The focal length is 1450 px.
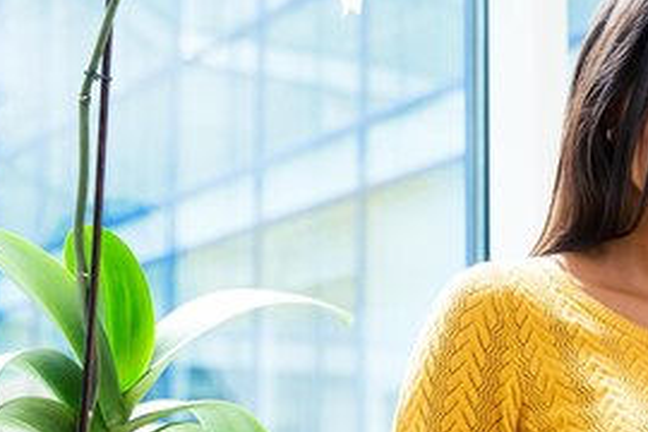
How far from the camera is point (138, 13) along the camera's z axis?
5.96 feet

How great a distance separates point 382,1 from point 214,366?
558 mm

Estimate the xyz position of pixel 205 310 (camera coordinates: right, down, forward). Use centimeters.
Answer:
(-11, 9, 142)

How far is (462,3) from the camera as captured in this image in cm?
205

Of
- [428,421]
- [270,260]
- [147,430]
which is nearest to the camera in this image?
[428,421]

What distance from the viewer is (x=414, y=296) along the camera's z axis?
6.38 feet

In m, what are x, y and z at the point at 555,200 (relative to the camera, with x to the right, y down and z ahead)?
(0.23, -0.02, 1.43)

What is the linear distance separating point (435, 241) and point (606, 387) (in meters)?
0.73

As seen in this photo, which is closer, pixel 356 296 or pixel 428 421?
pixel 428 421

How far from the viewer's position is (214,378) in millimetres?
1795

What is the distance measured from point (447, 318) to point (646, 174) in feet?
0.76

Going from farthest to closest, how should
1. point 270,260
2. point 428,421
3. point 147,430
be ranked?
1. point 270,260
2. point 147,430
3. point 428,421

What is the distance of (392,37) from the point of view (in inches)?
78.3

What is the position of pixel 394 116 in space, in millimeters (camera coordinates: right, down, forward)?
(96, -135, 1964)

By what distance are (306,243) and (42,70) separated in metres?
0.39

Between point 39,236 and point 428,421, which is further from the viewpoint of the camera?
point 39,236

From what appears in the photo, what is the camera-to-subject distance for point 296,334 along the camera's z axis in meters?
1.85

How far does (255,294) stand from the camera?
4.74 ft

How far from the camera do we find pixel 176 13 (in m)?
1.84

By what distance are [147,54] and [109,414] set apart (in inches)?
25.5

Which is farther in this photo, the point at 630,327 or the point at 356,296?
the point at 356,296

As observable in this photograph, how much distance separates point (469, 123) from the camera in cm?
203
